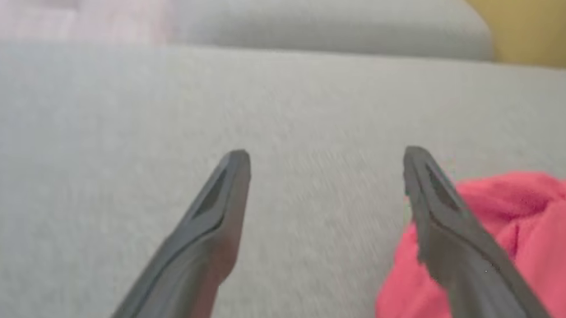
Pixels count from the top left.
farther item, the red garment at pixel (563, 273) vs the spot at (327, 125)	The spot at (327, 125).
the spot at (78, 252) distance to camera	23.0 cm.
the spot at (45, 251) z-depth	22.8 cm.
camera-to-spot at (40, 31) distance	100.6 cm.
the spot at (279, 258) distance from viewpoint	24.3 cm.
